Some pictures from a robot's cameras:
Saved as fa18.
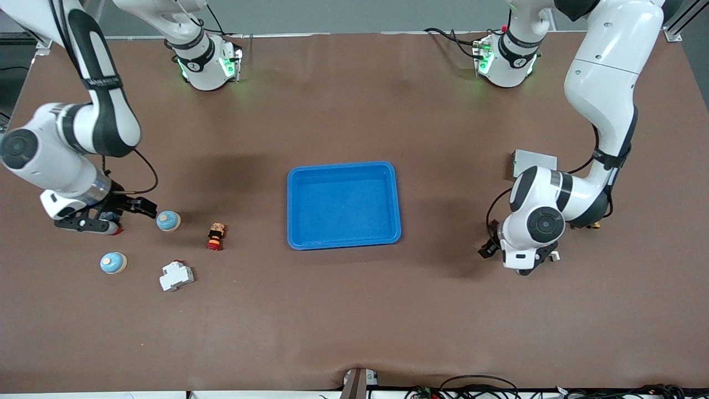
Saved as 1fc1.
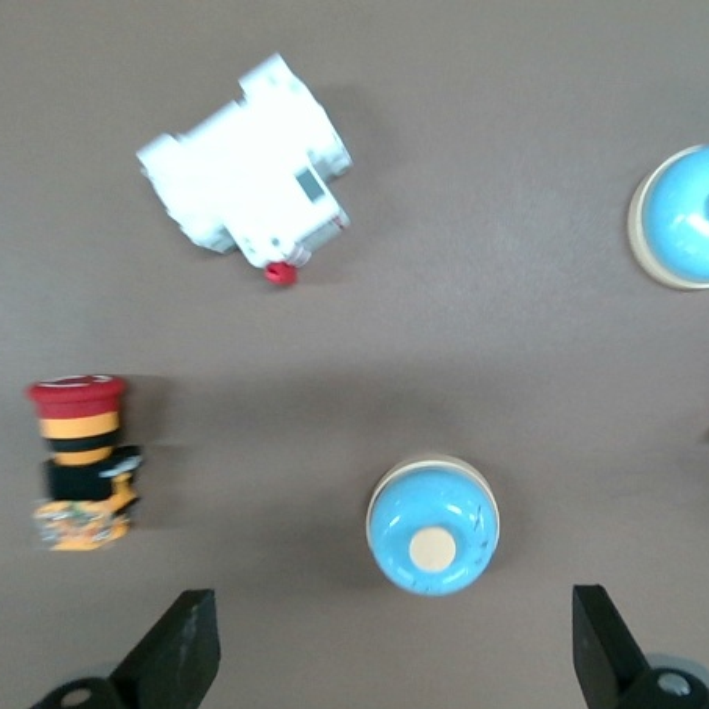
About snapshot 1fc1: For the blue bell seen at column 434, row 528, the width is 60 millimetres.
